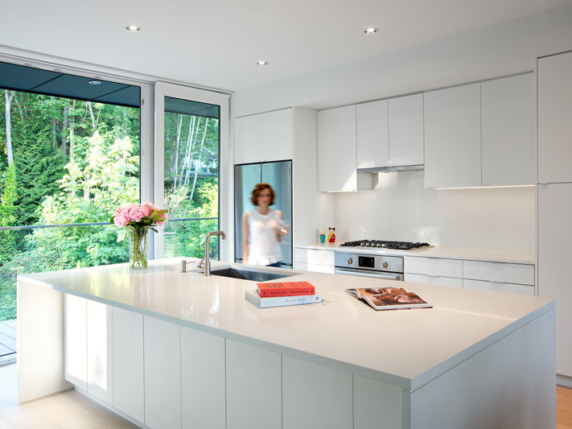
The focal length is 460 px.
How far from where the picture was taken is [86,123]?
6462 millimetres

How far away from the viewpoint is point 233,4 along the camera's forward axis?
294cm

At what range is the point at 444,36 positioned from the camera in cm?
355

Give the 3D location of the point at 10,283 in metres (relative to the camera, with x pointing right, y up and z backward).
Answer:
(-2.52, -0.63, -4.12)

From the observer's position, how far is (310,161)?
485cm

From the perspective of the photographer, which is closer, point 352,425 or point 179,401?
point 352,425

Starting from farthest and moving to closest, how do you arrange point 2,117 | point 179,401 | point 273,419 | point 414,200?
point 2,117
point 414,200
point 179,401
point 273,419

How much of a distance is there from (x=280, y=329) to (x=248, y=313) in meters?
0.27

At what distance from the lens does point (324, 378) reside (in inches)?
59.1

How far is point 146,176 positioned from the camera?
4.68m

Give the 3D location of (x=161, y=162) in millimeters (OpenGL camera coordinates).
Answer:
(-1286, 539, -4666)

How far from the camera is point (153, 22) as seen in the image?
3.21m

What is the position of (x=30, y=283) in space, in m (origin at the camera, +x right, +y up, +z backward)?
(-1.65, -0.45, -2.91)

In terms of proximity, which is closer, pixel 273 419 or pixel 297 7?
pixel 273 419

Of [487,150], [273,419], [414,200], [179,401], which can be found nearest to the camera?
[273,419]

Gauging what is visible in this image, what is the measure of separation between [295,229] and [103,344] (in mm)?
2437

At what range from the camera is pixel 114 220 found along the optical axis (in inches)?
116

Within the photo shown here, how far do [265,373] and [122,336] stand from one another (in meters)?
1.11

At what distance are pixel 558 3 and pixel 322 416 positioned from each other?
302 cm

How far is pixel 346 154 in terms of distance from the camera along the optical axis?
466 centimetres

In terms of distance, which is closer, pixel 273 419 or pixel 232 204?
pixel 273 419

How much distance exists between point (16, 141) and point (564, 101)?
19.7 feet

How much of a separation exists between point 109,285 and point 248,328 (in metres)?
1.24
